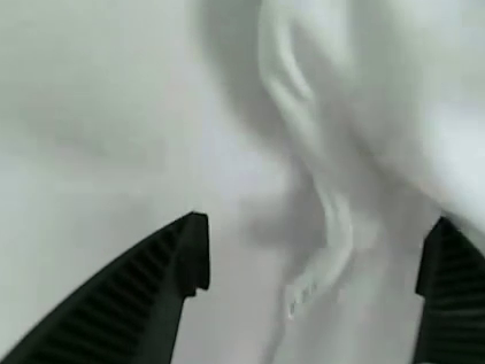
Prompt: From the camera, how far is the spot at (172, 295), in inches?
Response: Maybe 4.3 in.

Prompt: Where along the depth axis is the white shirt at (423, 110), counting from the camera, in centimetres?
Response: Somewhere near 11.8 cm.

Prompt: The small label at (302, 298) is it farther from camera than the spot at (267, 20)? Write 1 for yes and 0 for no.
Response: 1

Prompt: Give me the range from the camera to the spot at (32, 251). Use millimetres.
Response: Its depth is about 151 mm.

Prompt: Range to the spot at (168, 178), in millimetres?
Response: Around 144 mm.

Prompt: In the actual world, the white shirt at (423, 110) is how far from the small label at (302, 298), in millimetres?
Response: Around 66 mm.

